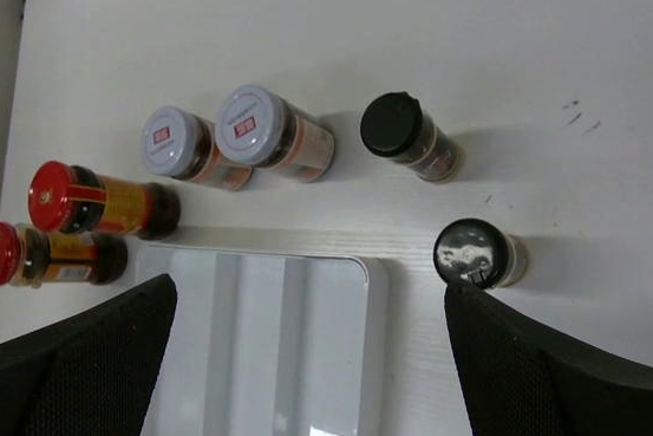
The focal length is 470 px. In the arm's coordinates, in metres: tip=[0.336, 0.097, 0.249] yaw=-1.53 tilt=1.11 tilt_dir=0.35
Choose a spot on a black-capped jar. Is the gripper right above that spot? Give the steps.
Black-capped jar: at (399, 132)
Where the gripper would land: (482, 292)
Gap right in the picture ≈ -0.019 m
Gap up in the picture ≈ 0.095 m
Picture right, in the arm's axes = (cos(yaw), sin(yaw)) = (cos(-1.53), sin(-1.53)) = (0.041, -0.999)
Picture up, in the arm's axes = (-sin(yaw), cos(yaw)) = (0.999, 0.041)
Move = gap right × picture right + gap up × picture up = -0.019 × (0.041, -0.999) + 0.095 × (0.999, 0.041) = (0.094, 0.023) m
Target = tip + move = (0.336, 0.097) + (0.094, 0.023) = (0.430, 0.120) m
Length of the move = √(0.094² + 0.023²) = 0.097 m
Lined up (within 0.02 m)? 0.097 ≥ 0.02, so no
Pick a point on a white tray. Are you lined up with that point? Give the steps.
White tray: at (262, 424)
Where the gripper would land: (482, 292)
Gap right in the picture ≈ -0.204 m
Gap up in the picture ≈ -0.121 m
Picture right, in the arm's axes = (cos(yaw), sin(yaw)) = (cos(-1.53), sin(-1.53)) = (0.041, -0.999)
Picture up, in the arm's axes = (-sin(yaw), cos(yaw)) = (0.999, 0.041)
Move = gap right × picture right + gap up × picture up = -0.204 × (0.041, -0.999) + (-0.121) × (0.999, 0.041) = (-0.129, 0.199) m
Target = tip + move = (0.336, 0.097) + (-0.129, 0.199) = (0.207, 0.296) m
Length of the move = √((-0.129)² + 0.199²) = 0.237 m
Lined up (within 0.02 m)? 0.237 ≥ 0.02, so no
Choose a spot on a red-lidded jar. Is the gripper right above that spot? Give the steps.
Red-lidded jar: at (18, 254)
Where the gripper would land: (482, 292)
Gap right in the picture ≈ -0.407 m
Gap up in the picture ≈ 0.037 m
Picture right, in the arm's axes = (cos(yaw), sin(yaw)) = (cos(-1.53), sin(-1.53)) = (0.041, -0.999)
Picture up, in the arm's axes = (-sin(yaw), cos(yaw)) = (0.999, 0.041)
Move = gap right × picture right + gap up × picture up = -0.407 × (0.041, -0.999) + 0.037 × (0.999, 0.041) = (0.020, 0.408) m
Target = tip + move = (0.336, 0.097) + (0.020, 0.408) = (0.356, 0.505) m
Length of the move = √(0.020² + 0.408²) = 0.408 m
Lined up (within 0.02 m)? 0.408 ≥ 0.02, so no
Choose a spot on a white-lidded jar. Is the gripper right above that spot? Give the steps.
White-lidded jar: at (178, 148)
Where the gripper would land: (482, 292)
Gap right in the picture ≈ -0.220 m
Gap up in the picture ≈ 0.121 m
Picture right, in the arm's axes = (cos(yaw), sin(yaw)) = (cos(-1.53), sin(-1.53)) = (0.041, -0.999)
Picture up, in the arm's axes = (-sin(yaw), cos(yaw)) = (0.999, 0.041)
Move = gap right × picture right + gap up × picture up = -0.220 × (0.041, -0.999) + 0.121 × (0.999, 0.041) = (0.112, 0.225) m
Target = tip + move = (0.336, 0.097) + (0.112, 0.225) = (0.448, 0.322) m
Length of the move = √(0.112² + 0.225²) = 0.251 m
Lined up (within 0.02 m)? 0.251 ≥ 0.02, so no
